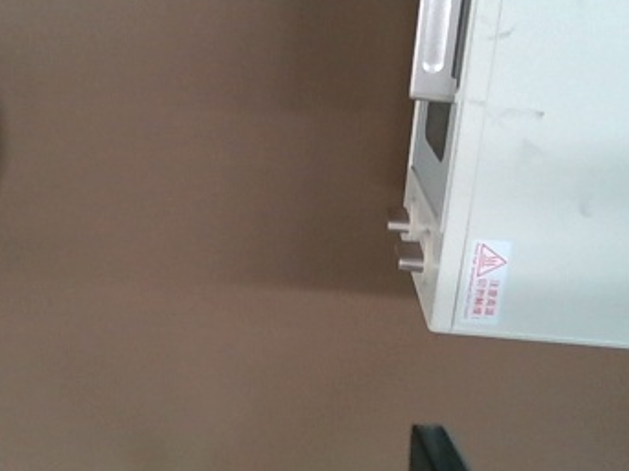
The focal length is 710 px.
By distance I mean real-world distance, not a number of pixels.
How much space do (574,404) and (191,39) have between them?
50.1 cm

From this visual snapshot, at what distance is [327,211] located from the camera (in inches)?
25.22

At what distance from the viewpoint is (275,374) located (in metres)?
0.701

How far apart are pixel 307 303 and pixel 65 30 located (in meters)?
0.328

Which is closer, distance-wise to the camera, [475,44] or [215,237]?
[475,44]

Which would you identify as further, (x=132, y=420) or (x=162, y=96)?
(x=132, y=420)

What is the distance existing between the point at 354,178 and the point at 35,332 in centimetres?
34.5

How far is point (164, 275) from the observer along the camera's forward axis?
2.168 ft

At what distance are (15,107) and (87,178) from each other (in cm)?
8.9

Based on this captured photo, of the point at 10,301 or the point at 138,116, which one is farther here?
the point at 10,301

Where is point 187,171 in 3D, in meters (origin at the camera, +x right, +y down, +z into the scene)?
(-0.114, -0.058, 0.624)

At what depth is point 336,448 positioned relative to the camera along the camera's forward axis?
2.402 feet

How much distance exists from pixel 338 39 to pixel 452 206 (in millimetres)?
229

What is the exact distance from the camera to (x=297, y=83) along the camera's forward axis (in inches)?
23.54

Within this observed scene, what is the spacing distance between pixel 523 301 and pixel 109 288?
391mm

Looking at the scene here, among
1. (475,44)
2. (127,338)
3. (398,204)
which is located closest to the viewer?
(475,44)

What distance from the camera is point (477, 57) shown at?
39.0 cm

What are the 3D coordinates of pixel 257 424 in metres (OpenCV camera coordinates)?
(-0.058, 0.189, 0.721)

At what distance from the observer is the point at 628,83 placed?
39.5 cm

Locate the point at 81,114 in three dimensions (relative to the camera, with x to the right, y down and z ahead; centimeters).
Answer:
(-20.6, -10.7, 60.4)

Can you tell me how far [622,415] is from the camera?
72.0 cm

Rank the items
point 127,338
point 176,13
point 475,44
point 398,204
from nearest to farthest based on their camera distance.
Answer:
point 475,44
point 176,13
point 398,204
point 127,338

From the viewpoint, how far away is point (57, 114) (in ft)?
1.979
